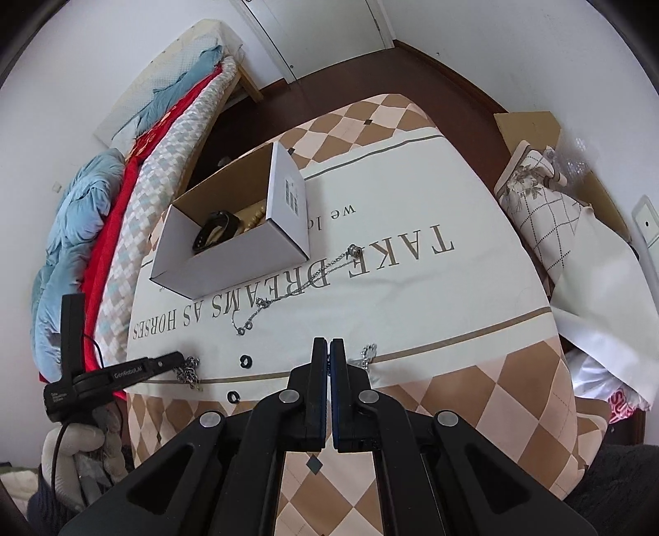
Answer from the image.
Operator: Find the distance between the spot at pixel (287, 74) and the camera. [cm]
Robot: 151.9cm, roughly.
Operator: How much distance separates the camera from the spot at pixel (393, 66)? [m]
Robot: It's about 1.178m away.
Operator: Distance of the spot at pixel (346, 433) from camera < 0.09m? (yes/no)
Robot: Yes
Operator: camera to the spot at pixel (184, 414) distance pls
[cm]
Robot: It's 23.5cm away.
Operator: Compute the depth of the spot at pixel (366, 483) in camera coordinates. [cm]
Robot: Somewhere near 14.7cm.
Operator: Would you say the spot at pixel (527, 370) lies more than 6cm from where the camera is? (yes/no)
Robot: Yes
